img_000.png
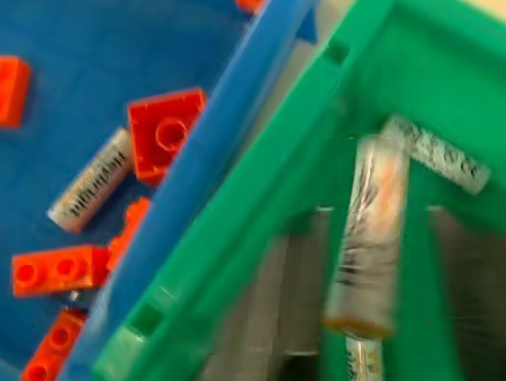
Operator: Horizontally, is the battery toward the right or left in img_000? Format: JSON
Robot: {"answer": "left"}
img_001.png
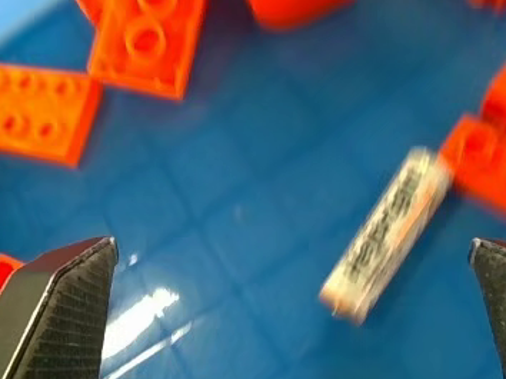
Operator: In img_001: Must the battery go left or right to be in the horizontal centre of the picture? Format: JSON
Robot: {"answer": "left"}
